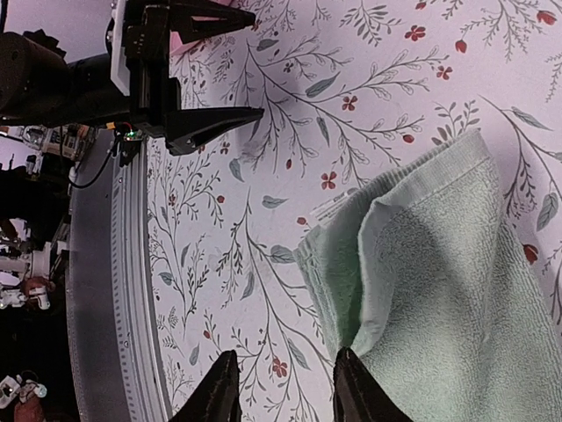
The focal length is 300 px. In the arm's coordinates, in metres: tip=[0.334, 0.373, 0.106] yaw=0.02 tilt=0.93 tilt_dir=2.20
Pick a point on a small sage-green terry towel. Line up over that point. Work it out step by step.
Small sage-green terry towel: pixel (420, 279)
Where the gripper would land: (369, 332)
Gap right in the image ≈ 0.031 m
Gap up in the image ≈ 0.026 m
Image right, in the arm's axes = (cos(yaw), sin(yaw)) = (cos(0.02), sin(0.02)) = (1.000, 0.020)
Image up, in the arm's axes = (-sin(yaw), cos(yaw)) = (-0.020, 1.000)
Move = gap right × image right + gap up × image up = 0.031 × (1.000, 0.020) + 0.026 × (-0.020, 1.000) = (0.030, 0.027) m
Goal = tip + move = (0.334, 0.373) + (0.030, 0.027) = (0.364, 0.400) m
Distance to move = √(0.030² + 0.027²) = 0.040 m
Lined up already (within 0.02 m)? 0.040 ≥ 0.02, so no
